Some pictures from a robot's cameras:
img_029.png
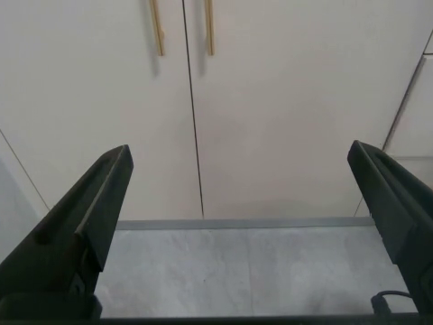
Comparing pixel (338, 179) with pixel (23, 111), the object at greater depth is pixel (338, 179).
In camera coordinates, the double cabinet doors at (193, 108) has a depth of 0.55 m.
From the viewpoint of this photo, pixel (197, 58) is 0.49 m away.
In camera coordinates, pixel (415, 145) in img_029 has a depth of 0.61 m.
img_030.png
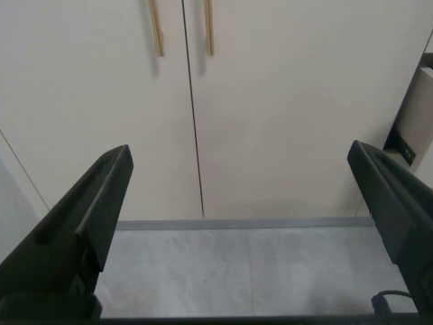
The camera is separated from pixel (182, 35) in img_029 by 0.47 m.
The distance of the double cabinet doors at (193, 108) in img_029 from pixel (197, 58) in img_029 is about 0.10 m.
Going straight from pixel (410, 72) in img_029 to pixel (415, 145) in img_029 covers 0.18 m.
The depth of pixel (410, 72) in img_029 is 0.51 m.
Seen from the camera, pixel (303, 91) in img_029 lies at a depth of 0.53 m.
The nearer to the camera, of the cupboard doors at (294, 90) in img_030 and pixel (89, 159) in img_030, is the cupboard doors at (294, 90) in img_030.
